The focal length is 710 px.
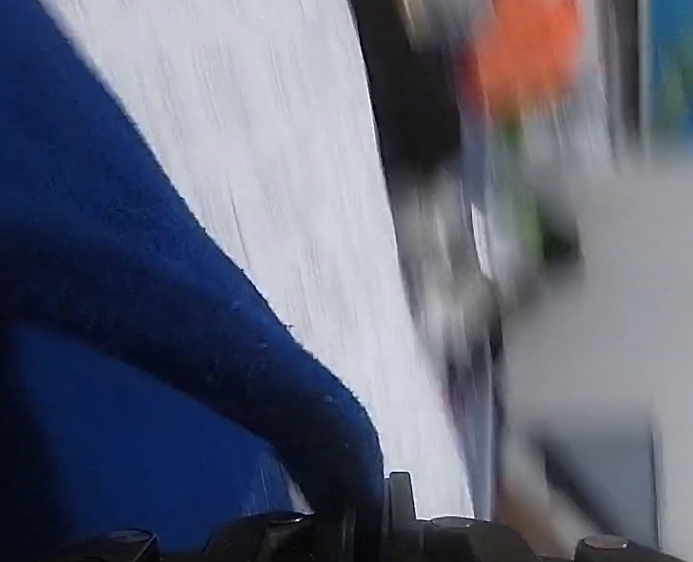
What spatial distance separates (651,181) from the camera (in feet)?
8.808

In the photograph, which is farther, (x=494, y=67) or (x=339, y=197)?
(x=494, y=67)

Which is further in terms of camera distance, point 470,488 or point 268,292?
point 470,488

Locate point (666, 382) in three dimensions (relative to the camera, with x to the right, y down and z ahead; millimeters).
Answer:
(1231, 382, 2499)

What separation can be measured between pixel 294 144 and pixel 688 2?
6.978ft

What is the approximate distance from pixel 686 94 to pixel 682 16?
34.9cm

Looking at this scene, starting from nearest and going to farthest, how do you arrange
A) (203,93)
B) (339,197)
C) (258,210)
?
1. (203,93)
2. (258,210)
3. (339,197)

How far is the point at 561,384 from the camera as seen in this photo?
2638 millimetres

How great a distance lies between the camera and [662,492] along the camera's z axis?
7.298 feet

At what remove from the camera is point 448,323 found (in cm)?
84.9

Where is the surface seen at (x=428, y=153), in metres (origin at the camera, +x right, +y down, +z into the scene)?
(0.084, -0.133, 0.722)

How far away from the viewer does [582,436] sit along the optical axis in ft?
8.076

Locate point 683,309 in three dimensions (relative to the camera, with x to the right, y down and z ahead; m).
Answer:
(1.376, 0.104, 2.661)

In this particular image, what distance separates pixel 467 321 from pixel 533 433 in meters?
1.664

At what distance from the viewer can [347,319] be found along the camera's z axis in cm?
52.1

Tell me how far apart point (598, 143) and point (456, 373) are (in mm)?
1807

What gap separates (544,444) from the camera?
228.4 centimetres

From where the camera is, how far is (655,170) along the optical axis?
2648mm

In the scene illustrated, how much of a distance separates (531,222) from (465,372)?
1.814 metres

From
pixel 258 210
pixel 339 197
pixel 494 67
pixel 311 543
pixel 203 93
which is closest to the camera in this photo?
pixel 311 543

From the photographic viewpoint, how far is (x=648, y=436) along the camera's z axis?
2.378 metres

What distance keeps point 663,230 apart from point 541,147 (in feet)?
2.896

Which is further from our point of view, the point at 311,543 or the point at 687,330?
the point at 687,330
